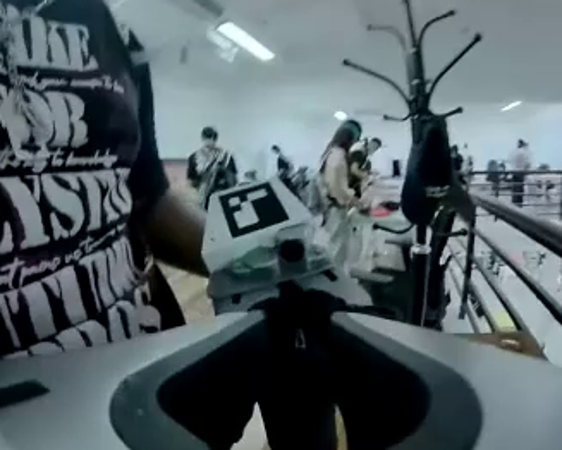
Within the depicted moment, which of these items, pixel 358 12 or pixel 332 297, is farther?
pixel 358 12

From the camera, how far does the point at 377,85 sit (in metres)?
3.965

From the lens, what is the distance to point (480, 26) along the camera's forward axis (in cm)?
238.5

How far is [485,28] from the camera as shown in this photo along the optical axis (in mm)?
2364

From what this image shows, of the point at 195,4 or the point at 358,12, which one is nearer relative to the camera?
the point at 195,4

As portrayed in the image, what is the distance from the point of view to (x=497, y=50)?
2.532 meters

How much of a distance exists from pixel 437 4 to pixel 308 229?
438.6cm

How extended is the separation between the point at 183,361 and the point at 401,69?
4873 millimetres

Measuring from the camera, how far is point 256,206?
0.218 m

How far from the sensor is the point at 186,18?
7.371 ft

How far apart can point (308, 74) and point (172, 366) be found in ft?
16.791

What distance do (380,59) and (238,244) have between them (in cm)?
476.6

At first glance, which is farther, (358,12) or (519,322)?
(358,12)

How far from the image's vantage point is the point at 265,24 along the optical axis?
10.712 feet

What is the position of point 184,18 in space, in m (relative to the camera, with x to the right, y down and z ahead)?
(-1.118, -2.253, 2.246)

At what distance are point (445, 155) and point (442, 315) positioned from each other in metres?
1.067

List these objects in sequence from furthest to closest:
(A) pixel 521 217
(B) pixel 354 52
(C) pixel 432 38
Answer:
(B) pixel 354 52 > (C) pixel 432 38 > (A) pixel 521 217

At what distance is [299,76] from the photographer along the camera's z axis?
4374 millimetres

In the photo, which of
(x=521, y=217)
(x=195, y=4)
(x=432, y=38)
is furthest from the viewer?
(x=432, y=38)

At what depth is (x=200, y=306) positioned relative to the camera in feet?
7.755

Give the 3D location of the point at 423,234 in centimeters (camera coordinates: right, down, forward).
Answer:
(39.5, 3.5, 66.5)

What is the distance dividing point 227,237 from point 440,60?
14.581 feet

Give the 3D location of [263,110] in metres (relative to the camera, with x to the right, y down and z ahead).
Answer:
(-0.382, -2.393, 5.093)
